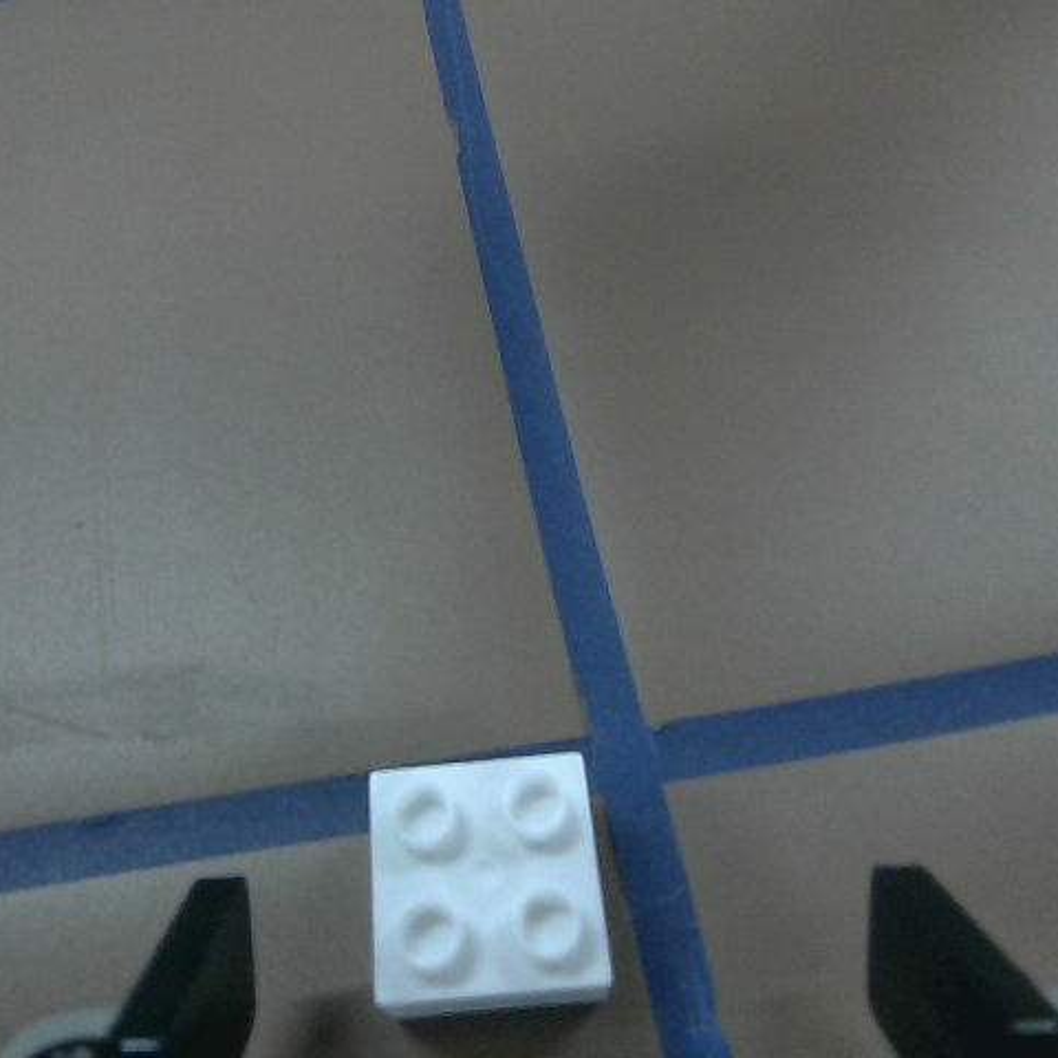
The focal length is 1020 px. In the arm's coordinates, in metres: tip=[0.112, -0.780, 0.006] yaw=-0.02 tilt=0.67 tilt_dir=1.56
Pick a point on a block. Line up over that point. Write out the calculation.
Block: at (486, 880)
Where the gripper would land: (554, 900)
Error right in the image ≈ -0.010 m
Error up in the image ≈ -0.001 m
Image right, in the arm's axes = (cos(yaw), sin(yaw)) = (cos(-0.02), sin(-0.02)) = (1.000, -0.020)
Image up, in the arm's axes = (-sin(yaw), cos(yaw)) = (0.020, 1.000)
Move = error right · image right + error up · image up = -0.010 · (1.000, -0.020) + (-0.001) · (0.020, 1.000) = (-0.010, -0.001) m
Goal = tip + move = (0.112, -0.780) + (-0.010, -0.001) = (0.102, -0.781) m
Distance to move = √((-0.010)² + (-0.001)²) = 0.010 m
Lined up already (within 0.02 m)? 0.010 < 0.02, so yes
